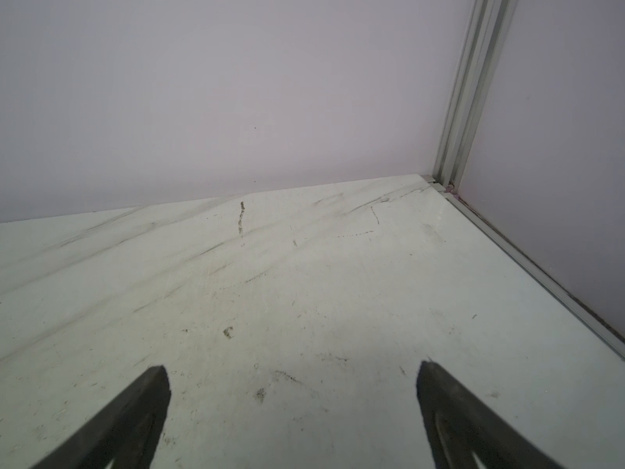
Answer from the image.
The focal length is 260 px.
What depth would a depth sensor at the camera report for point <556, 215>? It's roughly 30 centimeters from the lens.
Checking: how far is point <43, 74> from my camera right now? I'd say 28 centimeters.
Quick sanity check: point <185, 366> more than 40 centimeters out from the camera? no
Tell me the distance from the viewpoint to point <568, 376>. 20 centimeters.
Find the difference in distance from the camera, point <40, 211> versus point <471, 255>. About 8 centimeters.
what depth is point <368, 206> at 36 centimeters, roughly.
